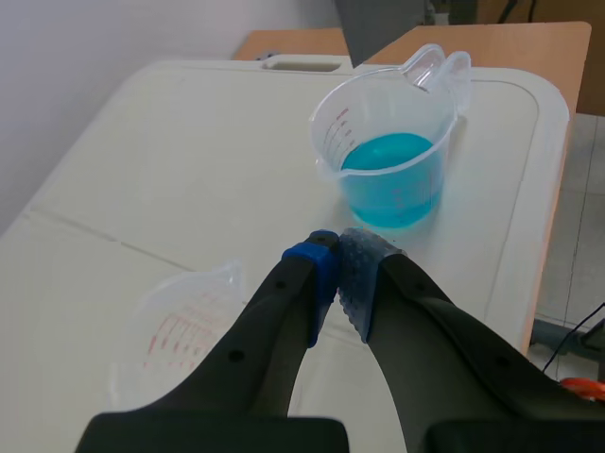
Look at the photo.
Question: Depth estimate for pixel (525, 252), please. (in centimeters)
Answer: About 25.1 cm.

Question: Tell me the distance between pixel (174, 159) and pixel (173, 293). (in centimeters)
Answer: Around 24.1 cm, point to point.

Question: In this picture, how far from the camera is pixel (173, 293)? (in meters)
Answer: That's 0.221 m.

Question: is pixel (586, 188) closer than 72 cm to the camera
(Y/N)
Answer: N

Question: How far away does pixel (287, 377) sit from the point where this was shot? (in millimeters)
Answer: It's 79 mm away.

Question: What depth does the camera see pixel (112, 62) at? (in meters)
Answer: 0.635 m or so.

